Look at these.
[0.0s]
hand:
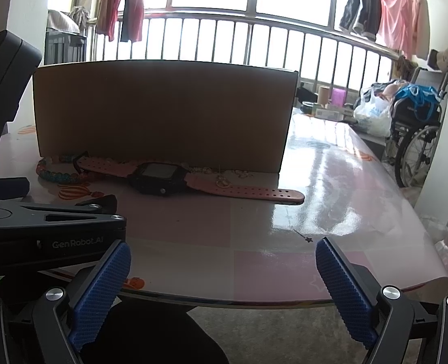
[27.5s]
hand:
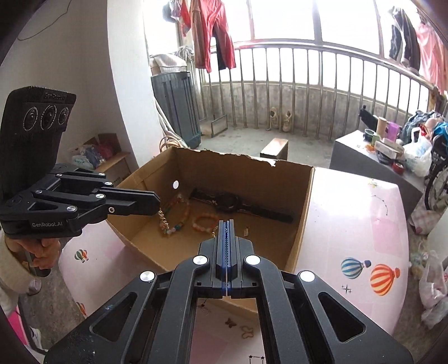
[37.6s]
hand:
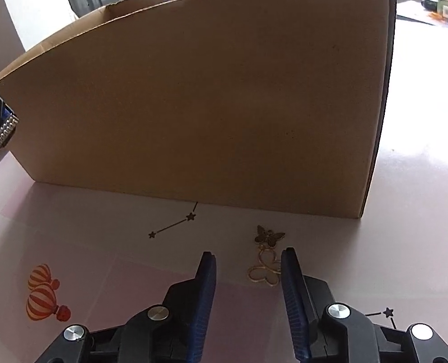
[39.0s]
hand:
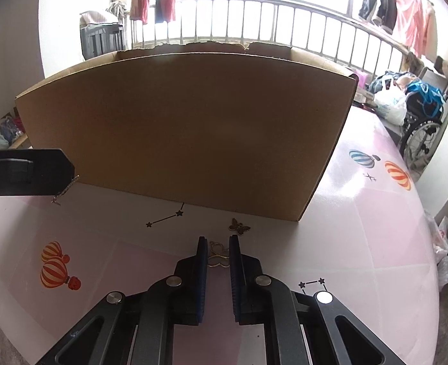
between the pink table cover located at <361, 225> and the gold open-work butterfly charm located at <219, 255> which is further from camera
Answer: the pink table cover
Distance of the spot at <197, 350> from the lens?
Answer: 0.078 m
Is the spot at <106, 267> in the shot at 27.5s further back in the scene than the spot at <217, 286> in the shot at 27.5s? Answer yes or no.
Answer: yes
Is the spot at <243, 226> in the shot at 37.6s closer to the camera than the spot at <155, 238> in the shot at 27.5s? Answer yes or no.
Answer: yes
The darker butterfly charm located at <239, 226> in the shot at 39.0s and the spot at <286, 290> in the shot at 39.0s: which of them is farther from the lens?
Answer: the darker butterfly charm located at <239, 226> in the shot at 39.0s
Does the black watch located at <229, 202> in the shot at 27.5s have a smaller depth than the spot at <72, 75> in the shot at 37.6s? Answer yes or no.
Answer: no
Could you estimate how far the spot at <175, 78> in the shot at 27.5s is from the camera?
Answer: 1.158 m
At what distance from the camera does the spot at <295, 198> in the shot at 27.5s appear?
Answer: 0.279 m
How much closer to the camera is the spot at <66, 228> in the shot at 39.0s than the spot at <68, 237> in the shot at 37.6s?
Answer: 0.045 m
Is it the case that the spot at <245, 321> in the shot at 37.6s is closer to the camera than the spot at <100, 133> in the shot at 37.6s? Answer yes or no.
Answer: yes
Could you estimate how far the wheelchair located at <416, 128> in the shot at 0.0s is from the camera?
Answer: 1.034 m
